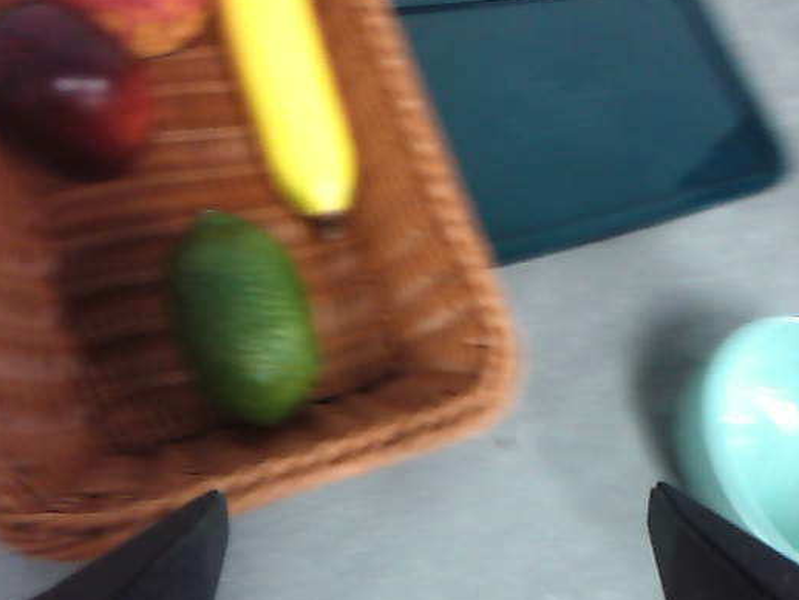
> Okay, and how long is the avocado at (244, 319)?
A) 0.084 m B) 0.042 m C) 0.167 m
A) 0.084 m
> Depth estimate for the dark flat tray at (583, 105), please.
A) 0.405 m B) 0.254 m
A) 0.405 m
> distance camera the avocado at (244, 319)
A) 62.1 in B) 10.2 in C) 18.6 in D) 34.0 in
B) 10.2 in
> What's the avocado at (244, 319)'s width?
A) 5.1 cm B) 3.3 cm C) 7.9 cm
A) 5.1 cm
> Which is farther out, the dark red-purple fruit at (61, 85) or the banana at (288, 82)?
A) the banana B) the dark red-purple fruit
A) the banana
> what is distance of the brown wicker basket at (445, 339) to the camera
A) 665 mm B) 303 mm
B) 303 mm
